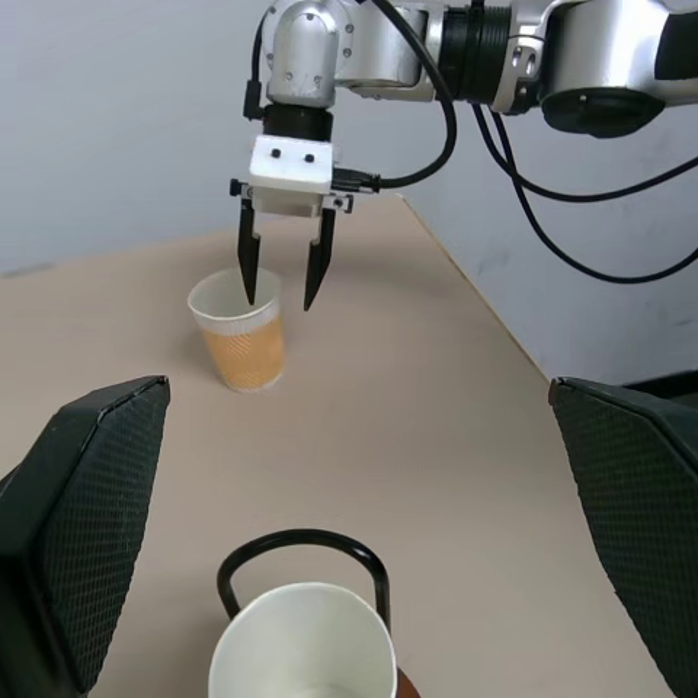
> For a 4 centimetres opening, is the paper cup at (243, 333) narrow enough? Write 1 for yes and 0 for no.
0
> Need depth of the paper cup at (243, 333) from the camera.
Around 0.419 metres.
